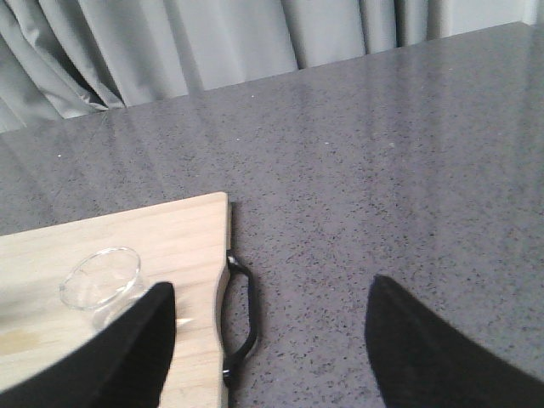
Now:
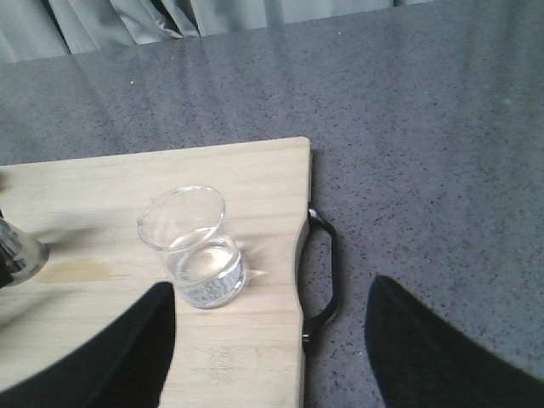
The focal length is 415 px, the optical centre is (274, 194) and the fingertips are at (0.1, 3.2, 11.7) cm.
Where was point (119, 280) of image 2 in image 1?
[50, 346]
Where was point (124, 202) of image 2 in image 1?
[52, 272]
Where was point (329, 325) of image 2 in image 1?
[249, 359]
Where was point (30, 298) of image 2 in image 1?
out of view
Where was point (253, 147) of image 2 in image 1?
[175, 206]
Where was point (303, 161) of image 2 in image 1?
[221, 214]
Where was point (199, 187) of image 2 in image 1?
[116, 248]
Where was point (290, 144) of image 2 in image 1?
[208, 200]
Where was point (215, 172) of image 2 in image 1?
[140, 233]
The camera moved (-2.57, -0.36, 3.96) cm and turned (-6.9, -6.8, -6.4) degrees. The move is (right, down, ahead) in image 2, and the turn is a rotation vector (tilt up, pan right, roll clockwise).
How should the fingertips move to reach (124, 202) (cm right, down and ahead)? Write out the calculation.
In image 1: (52, 272)
Lens distortion: small, but the point shifts too little to triangulate reliably
Estimated depth ≈ 34.5 cm
Right of the camera = (x - centre x) × depth / focal length = (124 - 274) × 34.5 / 415 = -12.5 cm
Down from the camera = (y - centre y) × depth / focal length = (202 - 194) × 34.5 / 415 = 0.7 cm
Offset = (right, down, depth) - fingertips = (-12.5, 0.7, 34.5) - (0.1, 3.2, 11.7) = (-12.6, -2.5, 22.8) cm
Between the fingers? no
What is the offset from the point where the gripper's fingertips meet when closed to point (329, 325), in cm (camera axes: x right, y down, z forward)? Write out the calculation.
In image 1: (249, 359)
Lens distortion: small
With the camera's turn undone = (249, 359) rotated by (6.9, 6.8, 6.4) degrees = (283, 302)
Disparity in x = 283 - 329 = -46 px
Pixels from centre = 283 - 274 = 9 px
Depth = (focal length × move right - pixels from centre × move ahead) / disparity = (415 × (-2.57) - 9 × 3.96) / (-46) = (-1066.55 - 35.64) / (-46) = -1102.19 / (-46) = 24.0 cm
Right of the camera = (x - centre x) × depth / focal length = (329 - 274) × 24.0 / 415 = 3.2 cm
Down from the camera = (y - centre y) × depth / focal length = (325 - 194) × 24.0 / 415 = 7.6 cm
Offset = (right, down, depth) - fingertips = (3.2, 7.6, 24.0) - (0.1, 3.2, 11.7) = (3.1, 4.4, 12.3) cm
Between the fingers? no
